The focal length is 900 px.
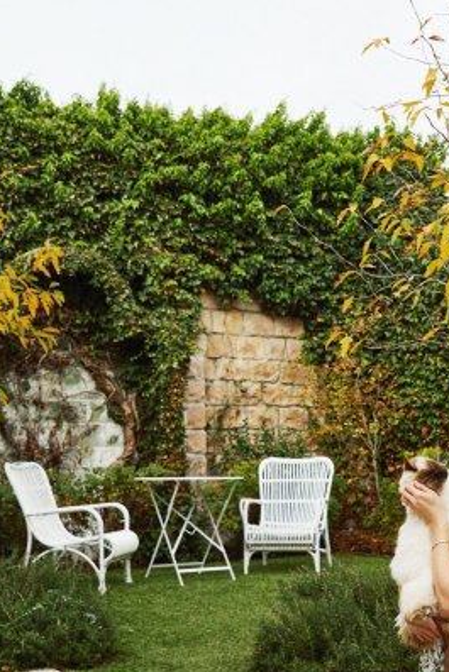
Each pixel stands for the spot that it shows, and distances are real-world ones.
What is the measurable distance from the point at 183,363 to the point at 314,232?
1.95 m

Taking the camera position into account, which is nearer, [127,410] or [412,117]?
[412,117]

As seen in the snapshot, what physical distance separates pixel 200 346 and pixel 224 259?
909 millimetres

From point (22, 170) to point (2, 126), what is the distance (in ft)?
1.30

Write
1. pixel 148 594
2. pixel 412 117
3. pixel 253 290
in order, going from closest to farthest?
1. pixel 412 117
2. pixel 148 594
3. pixel 253 290

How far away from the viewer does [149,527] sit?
841 centimetres

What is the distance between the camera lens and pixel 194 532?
8431 mm

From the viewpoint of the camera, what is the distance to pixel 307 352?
9.87 m

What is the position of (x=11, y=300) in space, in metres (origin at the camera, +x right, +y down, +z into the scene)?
(-1.13, -0.17, 4.96)

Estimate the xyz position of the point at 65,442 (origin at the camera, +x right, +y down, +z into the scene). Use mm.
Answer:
(-1541, 1046, 8822)

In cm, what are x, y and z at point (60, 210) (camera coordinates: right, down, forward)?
(-150, -112, 869)

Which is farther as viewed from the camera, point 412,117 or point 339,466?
point 339,466

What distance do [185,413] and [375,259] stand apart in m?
2.59

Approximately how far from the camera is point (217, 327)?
9459mm

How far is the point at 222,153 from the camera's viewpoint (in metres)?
9.42

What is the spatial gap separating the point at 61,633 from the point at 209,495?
4136 mm

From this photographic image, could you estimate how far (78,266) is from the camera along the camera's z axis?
28.4 feet

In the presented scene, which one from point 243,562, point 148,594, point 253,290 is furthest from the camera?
point 253,290

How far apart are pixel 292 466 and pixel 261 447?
1.18 metres

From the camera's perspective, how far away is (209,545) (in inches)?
327

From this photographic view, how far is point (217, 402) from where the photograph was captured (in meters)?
9.34

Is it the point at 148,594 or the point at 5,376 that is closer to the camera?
the point at 148,594

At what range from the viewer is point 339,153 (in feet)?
32.1
